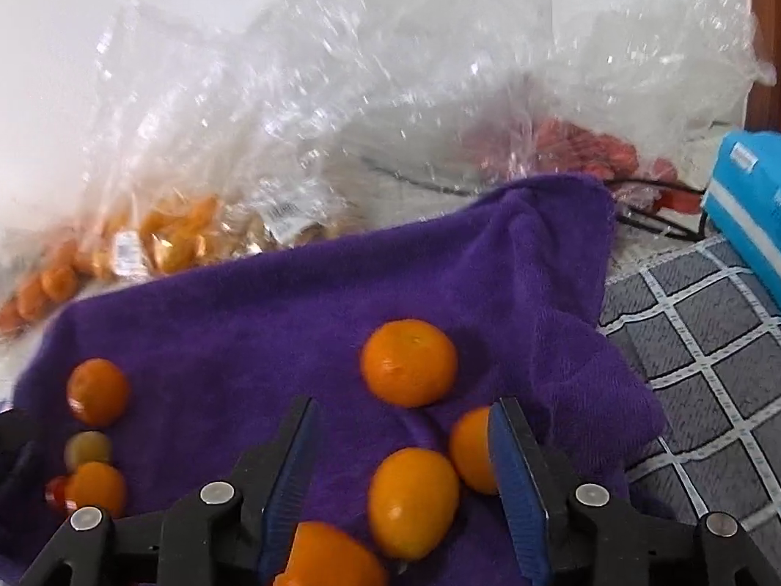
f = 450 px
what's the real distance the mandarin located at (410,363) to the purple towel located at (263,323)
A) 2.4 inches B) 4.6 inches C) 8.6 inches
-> B)
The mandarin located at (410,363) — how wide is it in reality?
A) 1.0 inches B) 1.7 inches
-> B)
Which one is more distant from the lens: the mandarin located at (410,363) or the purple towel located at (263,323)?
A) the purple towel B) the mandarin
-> A)
